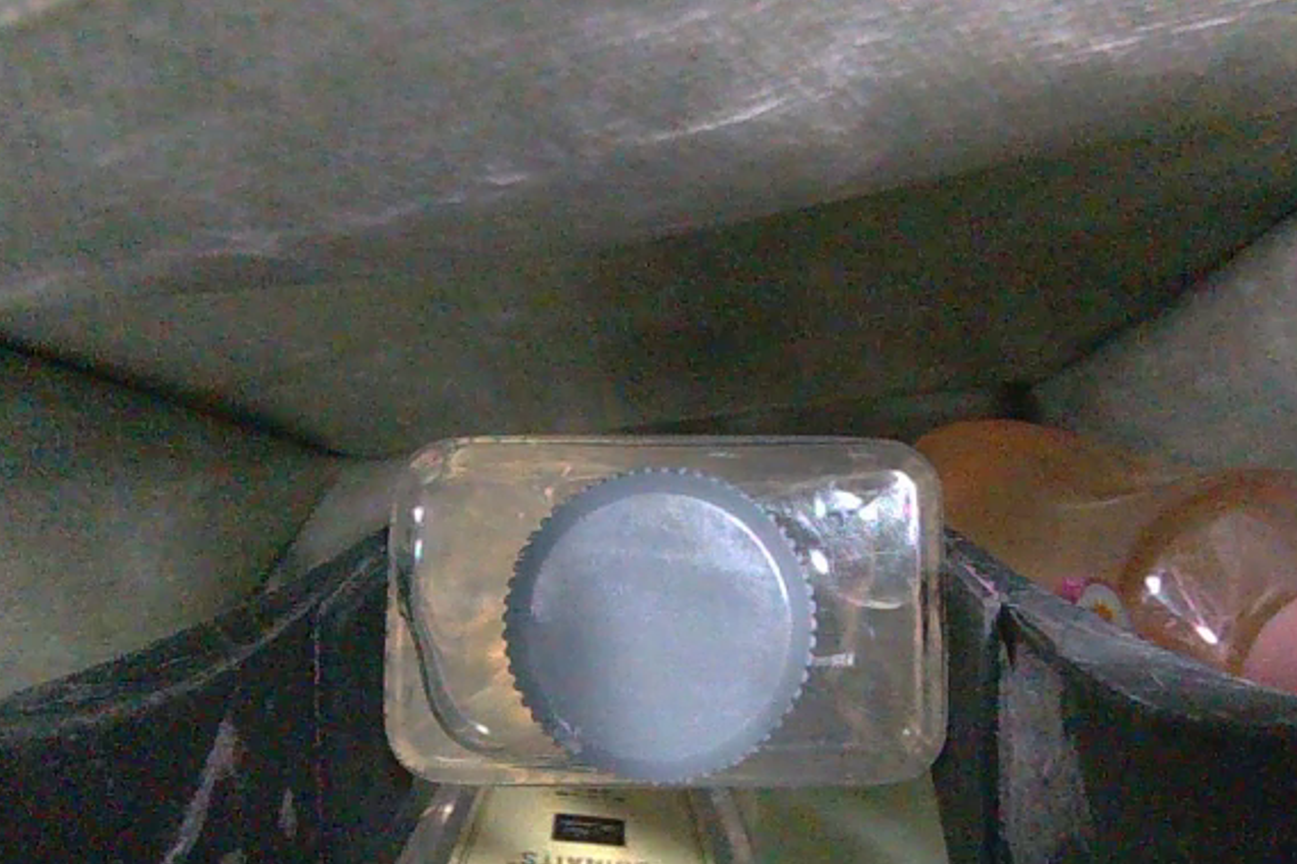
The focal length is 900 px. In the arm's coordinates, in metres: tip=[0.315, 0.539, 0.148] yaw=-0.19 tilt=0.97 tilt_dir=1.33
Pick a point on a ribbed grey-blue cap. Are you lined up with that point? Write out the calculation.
Ribbed grey-blue cap: at (659, 612)
Spot straight below the gripper: (696, 525)
Error right in the picture ≈ -0.007 m
Error up in the picture ≈ -0.007 m
Picture right, in the arm's axes = (cos(yaw), sin(yaw)) = (cos(-0.19), sin(-0.19)) = (0.982, -0.189)
Picture up, in the arm's axes = (-sin(yaw), cos(yaw)) = (0.189, 0.982)
Move = error right × picture right + error up × picture up = -0.007 × (0.982, -0.189) + (-0.007) × (0.189, 0.982) = (-0.008, -0.006) m
New position = tip + move = (0.315, 0.539) + (-0.008, -0.006) = (0.307, 0.533) m
Distance to move = √((-0.008)² + (-0.006)²) = 0.010 m
Lined up (within 0.02 m)? 0.010 < 0.02, so yes
